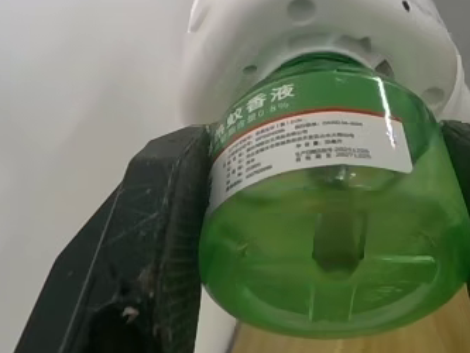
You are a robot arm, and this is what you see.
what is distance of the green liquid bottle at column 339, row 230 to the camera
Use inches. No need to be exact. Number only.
3
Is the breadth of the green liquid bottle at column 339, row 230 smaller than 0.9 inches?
no
